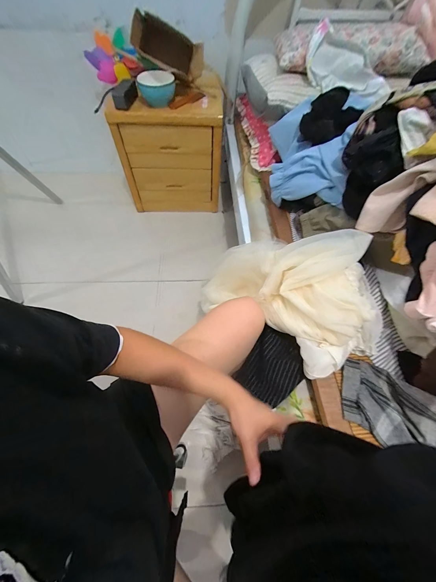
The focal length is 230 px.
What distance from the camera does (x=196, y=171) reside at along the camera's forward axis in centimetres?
108.1

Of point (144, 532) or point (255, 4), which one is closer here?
point (144, 532)

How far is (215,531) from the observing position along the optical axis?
2.192ft

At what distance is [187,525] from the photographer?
690 millimetres

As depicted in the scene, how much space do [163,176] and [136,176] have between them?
0.127m

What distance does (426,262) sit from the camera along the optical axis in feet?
1.375

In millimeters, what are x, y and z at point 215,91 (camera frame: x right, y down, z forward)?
(-12, -824, 946)

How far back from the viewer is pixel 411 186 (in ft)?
1.352

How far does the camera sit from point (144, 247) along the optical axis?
118.2cm

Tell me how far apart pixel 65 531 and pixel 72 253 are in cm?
113.2

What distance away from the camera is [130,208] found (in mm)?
1259

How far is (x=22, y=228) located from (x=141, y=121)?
2.384 feet

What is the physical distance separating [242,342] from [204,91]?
3.386 feet

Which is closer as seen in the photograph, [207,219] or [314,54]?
[314,54]

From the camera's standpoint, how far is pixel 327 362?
449mm

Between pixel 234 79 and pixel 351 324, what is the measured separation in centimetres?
121.2

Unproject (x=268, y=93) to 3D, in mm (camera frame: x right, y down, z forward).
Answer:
(158, -611, 710)

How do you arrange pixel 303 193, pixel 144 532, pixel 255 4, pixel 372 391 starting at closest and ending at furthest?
1. pixel 144 532
2. pixel 372 391
3. pixel 303 193
4. pixel 255 4

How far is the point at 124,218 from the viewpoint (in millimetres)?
1277

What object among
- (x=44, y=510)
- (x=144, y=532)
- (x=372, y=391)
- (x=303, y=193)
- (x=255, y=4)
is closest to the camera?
(x=44, y=510)

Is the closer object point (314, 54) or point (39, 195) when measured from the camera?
point (314, 54)

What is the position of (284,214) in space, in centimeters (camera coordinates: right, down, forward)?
(21.7, -25.0, 74.5)

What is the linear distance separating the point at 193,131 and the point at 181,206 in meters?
0.401
